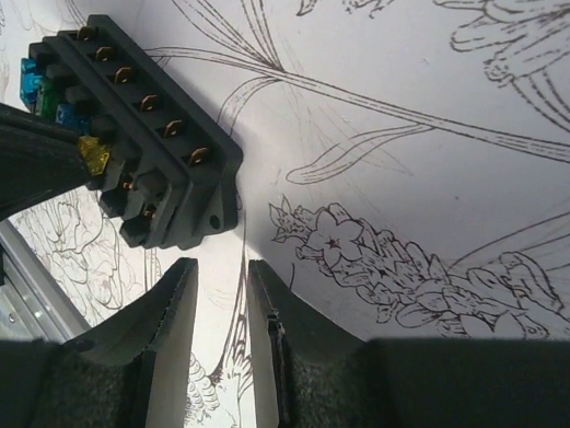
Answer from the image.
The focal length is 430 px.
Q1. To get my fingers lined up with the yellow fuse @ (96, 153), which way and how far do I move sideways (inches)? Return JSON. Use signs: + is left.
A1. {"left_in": 1.6}

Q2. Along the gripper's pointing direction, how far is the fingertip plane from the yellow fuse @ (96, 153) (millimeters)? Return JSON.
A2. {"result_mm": 30}

